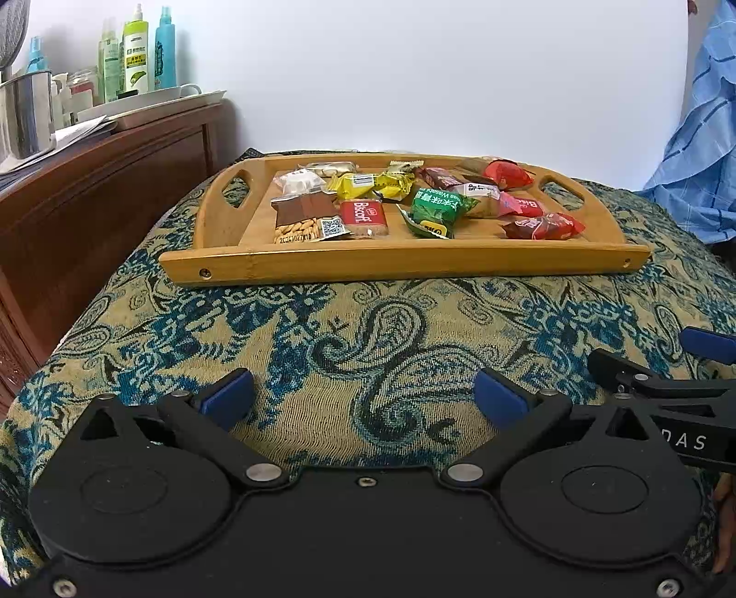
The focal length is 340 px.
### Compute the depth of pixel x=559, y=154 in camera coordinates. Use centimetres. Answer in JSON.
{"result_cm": 58.1}

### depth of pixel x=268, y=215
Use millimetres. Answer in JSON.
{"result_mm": 280}

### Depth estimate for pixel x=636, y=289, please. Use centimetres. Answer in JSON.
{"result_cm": 21.8}

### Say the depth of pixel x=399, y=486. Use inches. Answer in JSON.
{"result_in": 2.2}

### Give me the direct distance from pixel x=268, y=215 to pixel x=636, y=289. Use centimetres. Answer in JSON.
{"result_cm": 31.8}

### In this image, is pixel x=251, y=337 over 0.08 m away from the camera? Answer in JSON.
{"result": true}

